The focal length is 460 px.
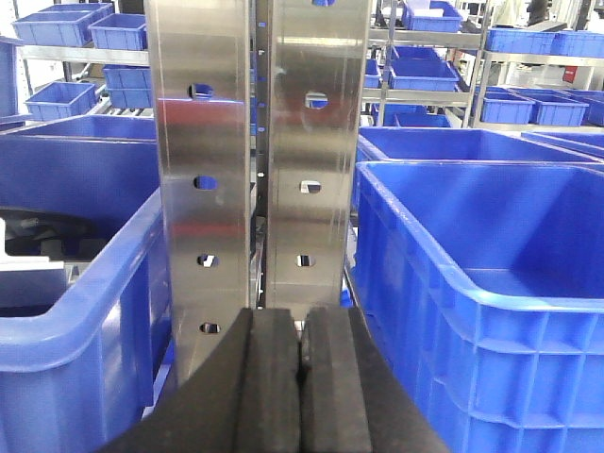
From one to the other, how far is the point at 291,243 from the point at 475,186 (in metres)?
0.438

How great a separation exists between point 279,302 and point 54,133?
676mm

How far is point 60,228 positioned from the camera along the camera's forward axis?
2.057 ft

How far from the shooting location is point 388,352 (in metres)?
0.471

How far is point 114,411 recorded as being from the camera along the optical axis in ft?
0.915

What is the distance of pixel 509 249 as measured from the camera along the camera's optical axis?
0.656 meters

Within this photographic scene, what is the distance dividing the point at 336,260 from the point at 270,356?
0.194 m

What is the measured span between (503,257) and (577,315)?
427 millimetres

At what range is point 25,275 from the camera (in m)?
0.221

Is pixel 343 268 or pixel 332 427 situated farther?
pixel 343 268

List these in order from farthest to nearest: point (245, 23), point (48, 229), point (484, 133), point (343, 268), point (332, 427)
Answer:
point (484, 133) → point (48, 229) → point (343, 268) → point (245, 23) → point (332, 427)

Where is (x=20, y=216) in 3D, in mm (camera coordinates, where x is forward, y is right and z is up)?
(601, -341, -12)

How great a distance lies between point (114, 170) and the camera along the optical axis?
2.075 feet

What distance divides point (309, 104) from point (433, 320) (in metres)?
0.184

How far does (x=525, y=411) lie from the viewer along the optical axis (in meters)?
0.275

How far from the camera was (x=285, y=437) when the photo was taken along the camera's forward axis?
0.243 feet

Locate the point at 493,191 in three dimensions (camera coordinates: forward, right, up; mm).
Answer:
(635, 279, 22)

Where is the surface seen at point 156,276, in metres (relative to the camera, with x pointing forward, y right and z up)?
(0.359, -0.101, -0.053)

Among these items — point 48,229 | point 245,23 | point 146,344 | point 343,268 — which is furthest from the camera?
point 48,229

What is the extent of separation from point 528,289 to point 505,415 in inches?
14.20

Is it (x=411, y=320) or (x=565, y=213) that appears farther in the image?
(x=565, y=213)

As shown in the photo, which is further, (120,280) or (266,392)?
(120,280)

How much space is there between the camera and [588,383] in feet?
0.895
